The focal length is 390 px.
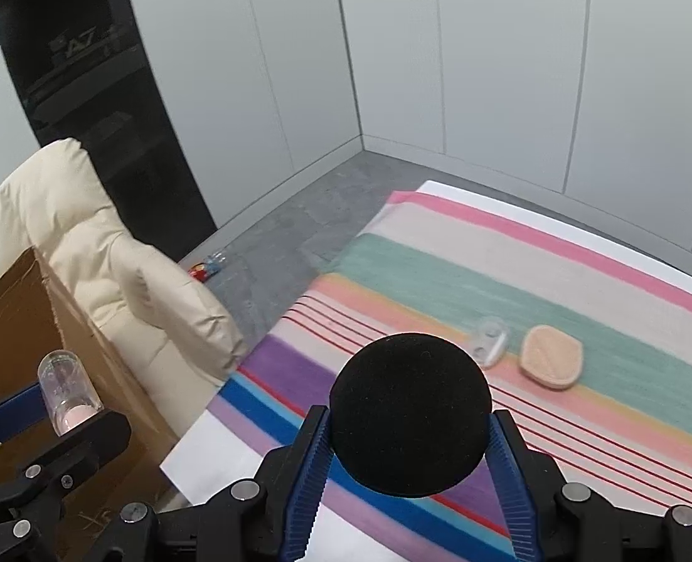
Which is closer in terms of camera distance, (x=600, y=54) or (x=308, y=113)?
(x=600, y=54)

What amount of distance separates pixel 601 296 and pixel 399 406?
38.1cm

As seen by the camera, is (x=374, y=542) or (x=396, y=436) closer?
(x=396, y=436)

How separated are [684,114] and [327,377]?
1038 mm

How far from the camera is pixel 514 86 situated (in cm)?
98.0

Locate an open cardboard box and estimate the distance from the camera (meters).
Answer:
[85,349], 0.307 meters

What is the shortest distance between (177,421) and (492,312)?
398 millimetres

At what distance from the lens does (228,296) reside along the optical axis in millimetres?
1181

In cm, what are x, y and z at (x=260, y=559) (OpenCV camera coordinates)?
(-1.9, 5.3, 6.0)

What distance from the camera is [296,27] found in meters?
1.138

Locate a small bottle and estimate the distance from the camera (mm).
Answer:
[207,268], 1239 mm

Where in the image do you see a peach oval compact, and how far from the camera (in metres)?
(552, 355), 0.320 metres

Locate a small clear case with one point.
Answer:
(490, 343)

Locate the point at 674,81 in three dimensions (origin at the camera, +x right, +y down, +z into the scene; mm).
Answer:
(770, -534, 599)

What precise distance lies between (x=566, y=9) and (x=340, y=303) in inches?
37.98

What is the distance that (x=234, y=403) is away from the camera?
1.234 ft

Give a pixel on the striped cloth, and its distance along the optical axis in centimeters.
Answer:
(624, 374), 30.2 centimeters

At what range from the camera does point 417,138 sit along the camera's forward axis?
1.404m

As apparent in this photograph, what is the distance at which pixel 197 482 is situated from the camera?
32.3cm

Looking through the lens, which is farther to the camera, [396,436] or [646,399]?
[646,399]

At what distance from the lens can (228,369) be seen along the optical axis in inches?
16.73

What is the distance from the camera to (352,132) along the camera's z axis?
1.570 m

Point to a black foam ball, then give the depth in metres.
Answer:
(411, 415), 0.108 metres
